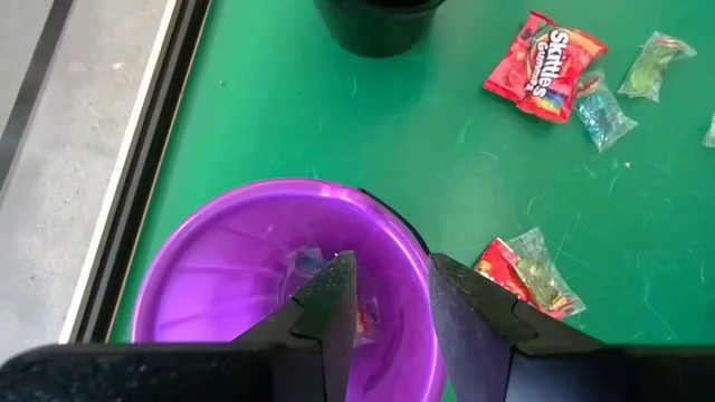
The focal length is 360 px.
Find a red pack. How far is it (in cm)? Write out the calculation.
Position in the image: (552, 51)
Edges: (521, 109), (567, 29)
Size in pixels = √((567 - 521)² + (109 - 29)²) = 92 px
Physical size ≈ 8.0 cm
Depth = focal length · physical size / size in pixels = 360 · 8.0 / 92 = 31.3 cm
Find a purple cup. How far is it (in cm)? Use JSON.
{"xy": [221, 279], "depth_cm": 25.1}
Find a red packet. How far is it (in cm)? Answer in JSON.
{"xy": [495, 266], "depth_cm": 30.8}
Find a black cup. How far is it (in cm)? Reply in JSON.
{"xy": [375, 27], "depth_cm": 28.2}
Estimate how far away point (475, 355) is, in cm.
7.3
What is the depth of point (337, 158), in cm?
33.5
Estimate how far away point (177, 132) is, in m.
0.346
